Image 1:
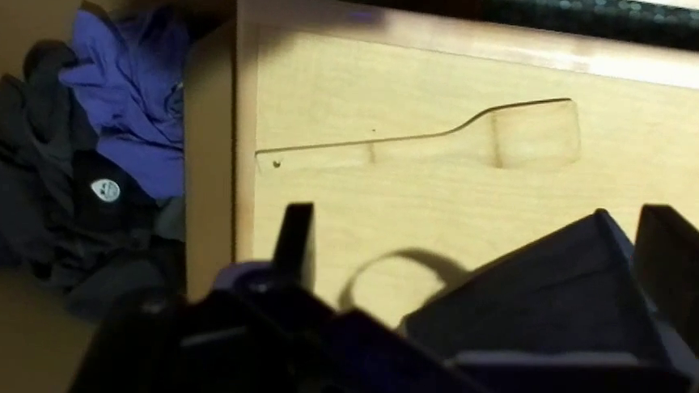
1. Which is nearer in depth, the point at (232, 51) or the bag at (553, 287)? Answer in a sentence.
Looking at the point at (232, 51) and the bag at (553, 287), what sits nearer the lens is the bag at (553, 287).
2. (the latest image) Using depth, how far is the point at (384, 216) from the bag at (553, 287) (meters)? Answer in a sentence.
The distance of the point at (384, 216) from the bag at (553, 287) is about 0.174 m.
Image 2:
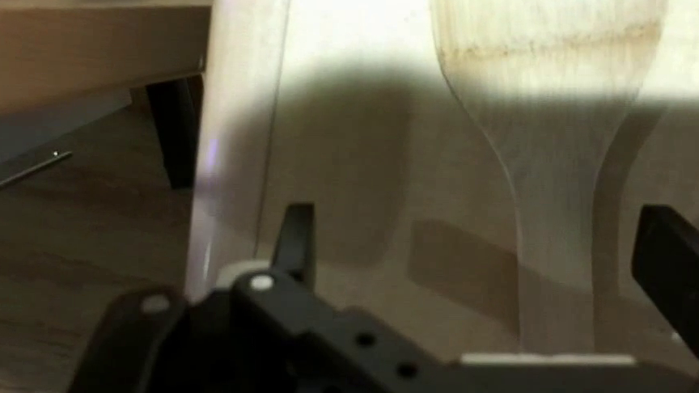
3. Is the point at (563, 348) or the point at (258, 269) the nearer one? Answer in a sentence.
In the comparison between the point at (563, 348) and the point at (258, 269), the closer to the camera is the point at (258, 269).
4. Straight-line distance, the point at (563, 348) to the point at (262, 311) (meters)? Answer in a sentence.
Going straight from the point at (563, 348) to the point at (262, 311) covers 0.117 m.
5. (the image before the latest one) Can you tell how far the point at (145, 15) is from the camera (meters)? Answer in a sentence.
The depth of the point at (145, 15) is 0.805 m.
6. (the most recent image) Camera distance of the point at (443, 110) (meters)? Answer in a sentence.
The range from the camera to the point at (443, 110) is 0.169 m.
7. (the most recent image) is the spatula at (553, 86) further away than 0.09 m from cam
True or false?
True
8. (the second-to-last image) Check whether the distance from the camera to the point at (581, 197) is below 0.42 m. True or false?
False
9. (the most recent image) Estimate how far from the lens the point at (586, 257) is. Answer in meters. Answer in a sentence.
Seen from the camera, the point at (586, 257) lies at a depth of 0.177 m.
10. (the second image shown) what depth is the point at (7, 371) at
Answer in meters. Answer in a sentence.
The point at (7, 371) has a depth from the camera of 1.222 m.
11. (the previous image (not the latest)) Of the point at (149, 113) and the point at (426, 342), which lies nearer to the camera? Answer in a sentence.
Comparing the point at (149, 113) and the point at (426, 342), the smaller distance from the camera belongs to the point at (426, 342).
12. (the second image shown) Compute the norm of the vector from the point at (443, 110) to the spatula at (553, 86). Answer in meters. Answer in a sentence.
The spatula at (553, 86) lies at a distance from the point at (443, 110) of about 0.031 m.
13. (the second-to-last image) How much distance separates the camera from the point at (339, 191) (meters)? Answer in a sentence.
The z-distance from the camera to the point at (339, 191) is 0.593 m.
